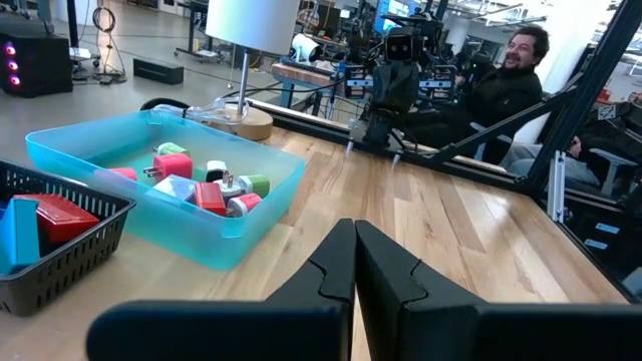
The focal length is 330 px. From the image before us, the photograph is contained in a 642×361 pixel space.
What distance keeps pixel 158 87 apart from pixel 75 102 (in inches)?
29.93

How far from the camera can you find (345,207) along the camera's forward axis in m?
0.500

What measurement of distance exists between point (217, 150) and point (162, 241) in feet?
0.668

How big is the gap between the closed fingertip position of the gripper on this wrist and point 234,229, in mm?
226

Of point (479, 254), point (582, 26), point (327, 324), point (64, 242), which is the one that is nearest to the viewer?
point (327, 324)

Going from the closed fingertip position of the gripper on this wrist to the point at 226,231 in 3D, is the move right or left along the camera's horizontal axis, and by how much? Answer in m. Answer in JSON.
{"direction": "left", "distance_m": 0.104}

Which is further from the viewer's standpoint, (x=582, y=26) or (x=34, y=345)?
(x=582, y=26)

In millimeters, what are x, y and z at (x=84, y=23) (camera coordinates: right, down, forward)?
(-2300, -1536, 3099)

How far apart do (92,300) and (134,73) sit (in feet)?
11.383

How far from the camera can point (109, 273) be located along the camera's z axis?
11.63 inches

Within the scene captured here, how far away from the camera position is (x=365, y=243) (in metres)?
0.087

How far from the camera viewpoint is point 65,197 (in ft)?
1.058

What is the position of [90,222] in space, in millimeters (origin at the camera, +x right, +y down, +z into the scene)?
(-218, 37, 302)

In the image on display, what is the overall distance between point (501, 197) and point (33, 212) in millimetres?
735

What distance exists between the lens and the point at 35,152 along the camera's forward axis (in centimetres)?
34.8

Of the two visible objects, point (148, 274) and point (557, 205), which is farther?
point (557, 205)

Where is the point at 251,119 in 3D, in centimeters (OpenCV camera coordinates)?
(-14.8, -13.0, 67.0)

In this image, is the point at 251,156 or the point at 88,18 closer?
the point at 251,156

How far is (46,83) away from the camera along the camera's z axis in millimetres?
2431

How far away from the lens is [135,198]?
32.5 centimetres

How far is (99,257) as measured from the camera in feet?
0.967

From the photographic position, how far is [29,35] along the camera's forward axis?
7.424 ft

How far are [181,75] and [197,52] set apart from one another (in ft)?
2.274

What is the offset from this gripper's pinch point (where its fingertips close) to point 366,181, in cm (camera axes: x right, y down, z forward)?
(6.9, -2.2, 48.7)

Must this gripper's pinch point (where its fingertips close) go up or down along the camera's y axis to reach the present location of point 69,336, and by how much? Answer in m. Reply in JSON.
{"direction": "down", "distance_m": 0.094}

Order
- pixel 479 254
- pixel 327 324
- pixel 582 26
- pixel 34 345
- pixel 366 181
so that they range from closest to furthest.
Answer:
pixel 327 324
pixel 34 345
pixel 479 254
pixel 366 181
pixel 582 26

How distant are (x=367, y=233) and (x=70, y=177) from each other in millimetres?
377
